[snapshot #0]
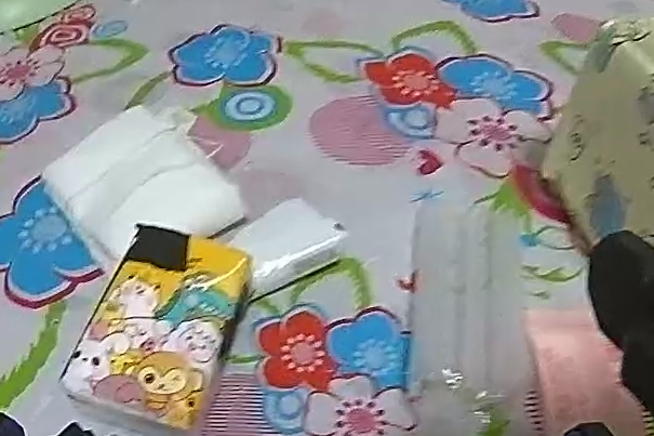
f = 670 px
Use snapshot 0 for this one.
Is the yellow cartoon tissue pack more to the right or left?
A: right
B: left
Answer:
B
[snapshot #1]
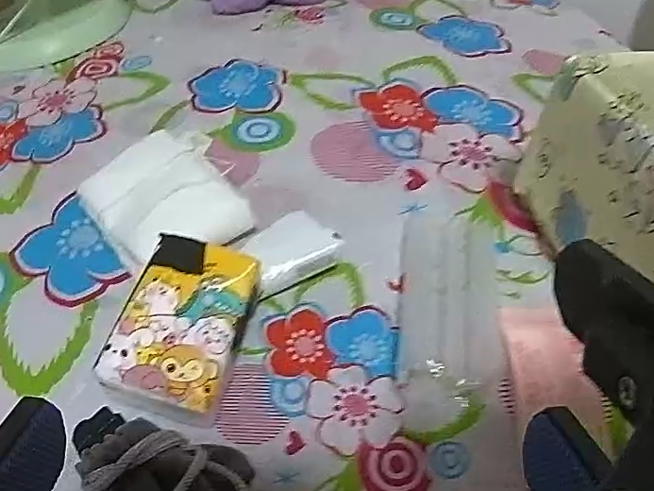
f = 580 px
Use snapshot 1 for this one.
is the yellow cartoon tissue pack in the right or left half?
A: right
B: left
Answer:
B
